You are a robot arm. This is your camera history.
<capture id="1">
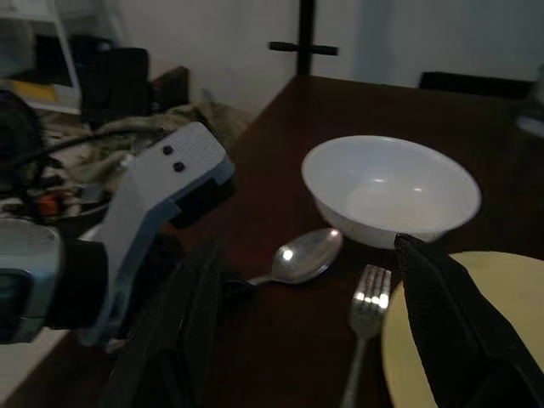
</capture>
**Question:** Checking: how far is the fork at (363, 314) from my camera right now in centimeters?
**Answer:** 24.4 cm

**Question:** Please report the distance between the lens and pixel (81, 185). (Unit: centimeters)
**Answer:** 89.8 cm

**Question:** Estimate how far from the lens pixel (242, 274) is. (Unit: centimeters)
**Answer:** 27.9 cm

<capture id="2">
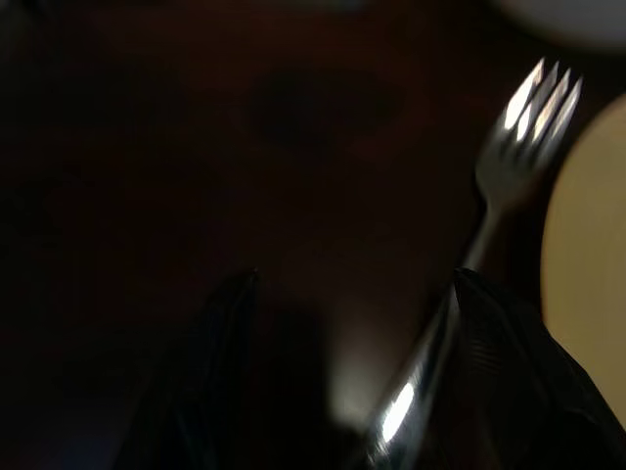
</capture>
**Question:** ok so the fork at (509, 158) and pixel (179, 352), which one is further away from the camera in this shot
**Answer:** the fork at (509, 158)

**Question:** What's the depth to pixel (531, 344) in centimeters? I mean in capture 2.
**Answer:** 7.4 cm

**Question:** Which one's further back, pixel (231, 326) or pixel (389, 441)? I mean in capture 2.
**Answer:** pixel (389, 441)

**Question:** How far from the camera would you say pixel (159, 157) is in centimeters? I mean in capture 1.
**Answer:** 18.2 cm

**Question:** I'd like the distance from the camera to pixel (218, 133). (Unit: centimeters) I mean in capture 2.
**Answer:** 15.7 cm

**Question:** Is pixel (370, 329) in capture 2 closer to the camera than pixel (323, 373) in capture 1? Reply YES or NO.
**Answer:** YES

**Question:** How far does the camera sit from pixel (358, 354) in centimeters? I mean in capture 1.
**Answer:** 22.4 cm

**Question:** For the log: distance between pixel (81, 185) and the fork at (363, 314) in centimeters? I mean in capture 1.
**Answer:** 87.3 cm

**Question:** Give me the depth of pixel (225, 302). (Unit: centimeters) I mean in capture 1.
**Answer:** 25.6 cm

